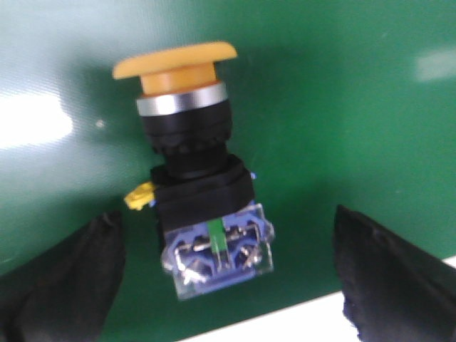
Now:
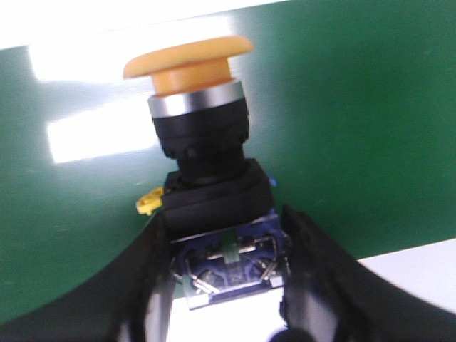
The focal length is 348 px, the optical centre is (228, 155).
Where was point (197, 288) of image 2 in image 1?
moved
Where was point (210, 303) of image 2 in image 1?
moved
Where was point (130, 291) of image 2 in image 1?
on the gripper
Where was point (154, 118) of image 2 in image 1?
on the gripper
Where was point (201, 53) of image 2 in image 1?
moved
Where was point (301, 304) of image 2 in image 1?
on the gripper
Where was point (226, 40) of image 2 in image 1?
moved
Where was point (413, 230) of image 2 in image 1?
[209, 307]
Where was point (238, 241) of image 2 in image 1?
moved
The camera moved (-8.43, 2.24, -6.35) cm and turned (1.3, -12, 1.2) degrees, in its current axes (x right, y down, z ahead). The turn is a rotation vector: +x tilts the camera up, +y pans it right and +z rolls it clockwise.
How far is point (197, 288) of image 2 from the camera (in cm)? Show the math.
In image 1: it moved, so can't triangulate
Depth by eye ≈ 11.5 cm
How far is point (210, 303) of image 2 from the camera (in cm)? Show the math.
In image 1: it moved, so can't triangulate
Depth by eye ≈ 11.6 cm
